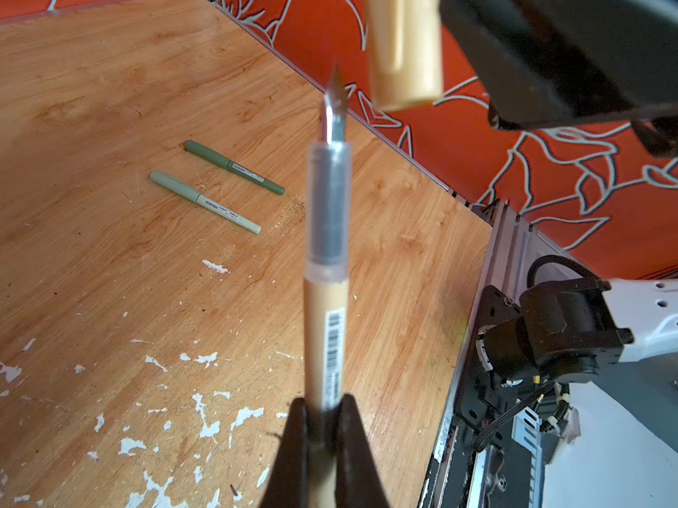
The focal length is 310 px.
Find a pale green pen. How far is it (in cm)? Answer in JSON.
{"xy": [167, 182], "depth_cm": 36.2}
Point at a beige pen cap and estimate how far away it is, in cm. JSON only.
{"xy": [404, 49], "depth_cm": 5.1}
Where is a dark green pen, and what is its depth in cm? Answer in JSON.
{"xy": [192, 145], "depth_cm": 40.2}
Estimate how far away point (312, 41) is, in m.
0.623
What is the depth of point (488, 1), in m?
0.071
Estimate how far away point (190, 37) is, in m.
0.524
